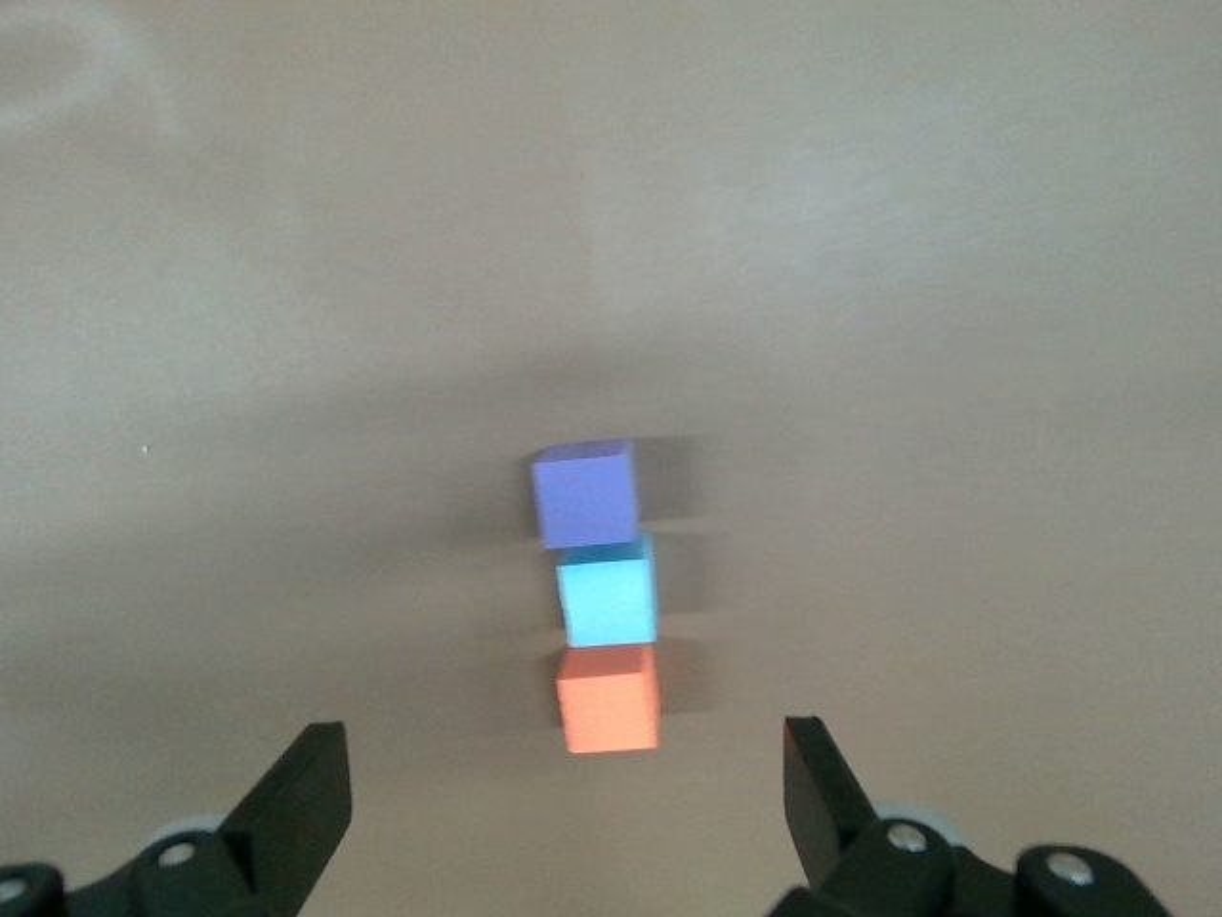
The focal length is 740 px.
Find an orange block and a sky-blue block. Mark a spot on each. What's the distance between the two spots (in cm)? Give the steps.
Orange block: at (604, 682), depth ~ 52.3 cm
Sky-blue block: at (608, 597), depth ~ 51.0 cm
Gap across the image ~ 6.3 cm
Depth gap = 52.3 - 51.0 = 1.3 cm
Distance = sqrt(gap across the image**2 + depth gap**2) = sqrt(6.3**2 + 1.3**2) = 6.4 cm
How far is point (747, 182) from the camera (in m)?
0.488
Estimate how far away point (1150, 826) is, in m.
0.574
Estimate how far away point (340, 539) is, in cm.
57.9
